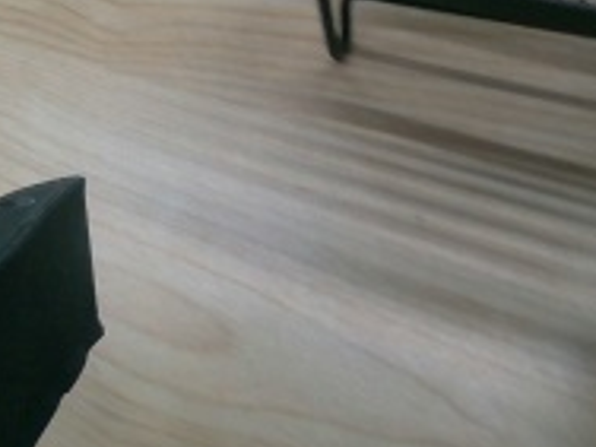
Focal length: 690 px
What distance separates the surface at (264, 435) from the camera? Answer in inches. 4.6 in.
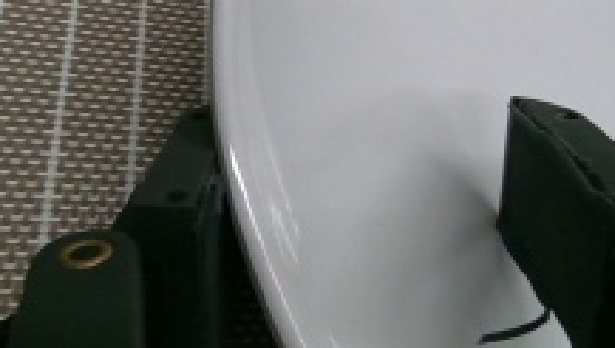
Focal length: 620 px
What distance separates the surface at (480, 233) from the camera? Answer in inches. 4.0 in.
